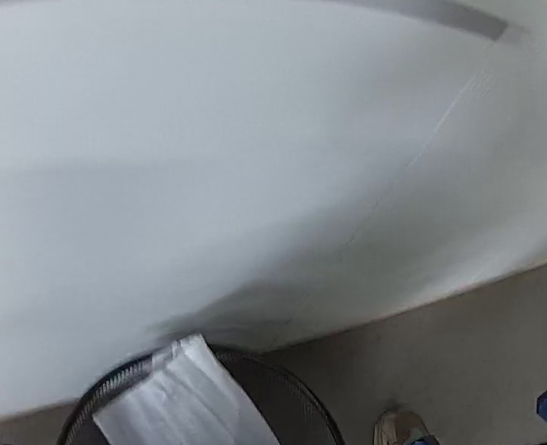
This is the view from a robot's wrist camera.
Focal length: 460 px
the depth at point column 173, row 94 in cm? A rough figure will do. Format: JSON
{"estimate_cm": 19}
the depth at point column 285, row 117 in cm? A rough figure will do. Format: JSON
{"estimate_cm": 23}
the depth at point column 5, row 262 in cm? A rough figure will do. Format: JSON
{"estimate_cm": 23}
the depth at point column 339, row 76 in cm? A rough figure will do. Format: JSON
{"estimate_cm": 22}
